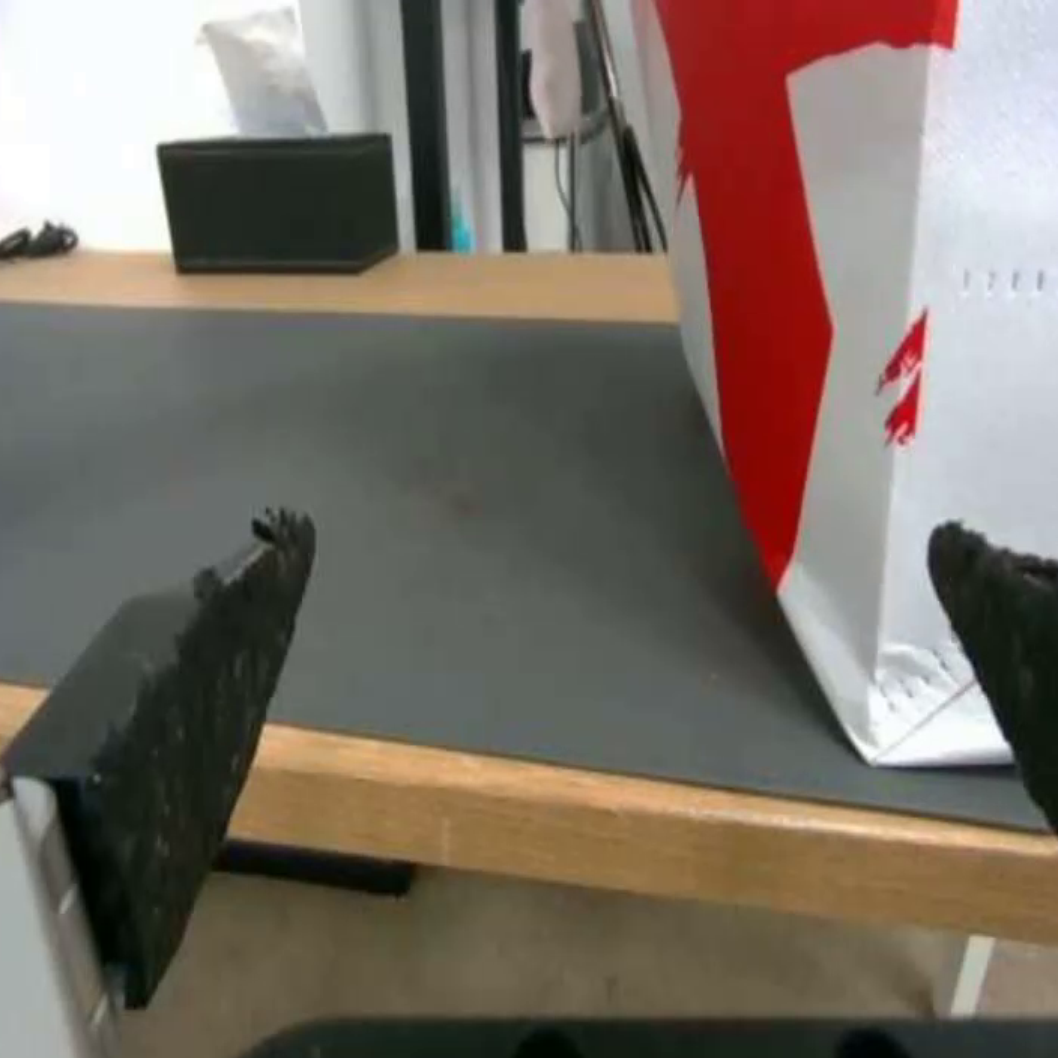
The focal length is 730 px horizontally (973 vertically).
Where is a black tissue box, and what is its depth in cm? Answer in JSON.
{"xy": [256, 205], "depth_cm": 71.4}
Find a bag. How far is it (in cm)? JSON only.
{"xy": [973, 227], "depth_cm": 15.9}
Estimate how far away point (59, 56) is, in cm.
81.6
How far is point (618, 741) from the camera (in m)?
0.22
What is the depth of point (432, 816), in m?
0.22
